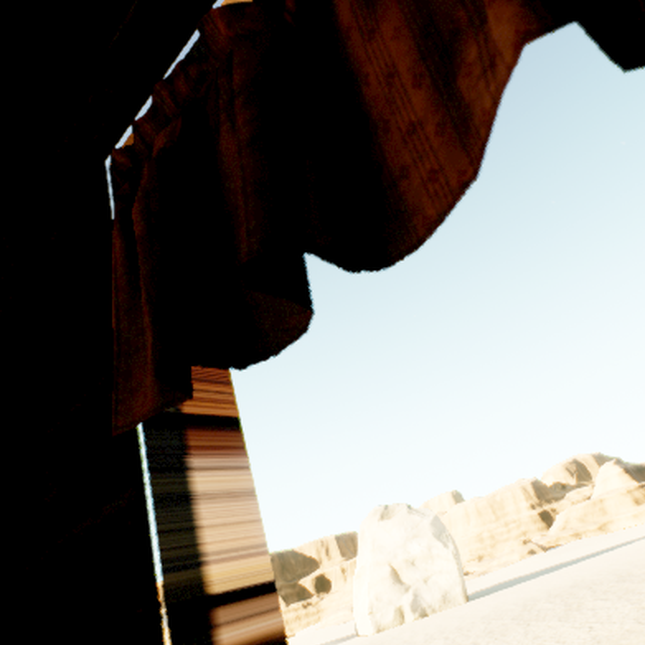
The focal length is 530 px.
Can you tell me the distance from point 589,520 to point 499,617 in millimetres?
62673

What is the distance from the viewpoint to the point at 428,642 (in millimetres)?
16723

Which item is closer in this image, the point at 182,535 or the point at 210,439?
the point at 182,535

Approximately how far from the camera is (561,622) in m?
11.9

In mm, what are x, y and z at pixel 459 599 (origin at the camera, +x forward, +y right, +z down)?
(30060, 8084, 16406)

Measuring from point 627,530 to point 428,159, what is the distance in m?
76.2

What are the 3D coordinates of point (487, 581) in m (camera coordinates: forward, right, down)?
(49.90, 16.18, 25.47)

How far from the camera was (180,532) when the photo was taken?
2.59 ft

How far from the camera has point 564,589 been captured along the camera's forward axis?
62.7 ft

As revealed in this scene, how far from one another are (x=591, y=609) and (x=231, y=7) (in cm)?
1544

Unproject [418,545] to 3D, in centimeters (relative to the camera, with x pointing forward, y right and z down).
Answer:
(3274, 610, 1424)

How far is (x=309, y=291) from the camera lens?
604 millimetres

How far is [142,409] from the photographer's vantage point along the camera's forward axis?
2.50 feet

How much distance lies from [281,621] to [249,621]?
0.20ft

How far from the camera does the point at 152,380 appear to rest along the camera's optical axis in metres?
0.75

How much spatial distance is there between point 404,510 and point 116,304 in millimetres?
36742

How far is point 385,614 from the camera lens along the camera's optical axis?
29672 millimetres

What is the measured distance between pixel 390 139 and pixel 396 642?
77.3 feet

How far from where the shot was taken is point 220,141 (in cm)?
80
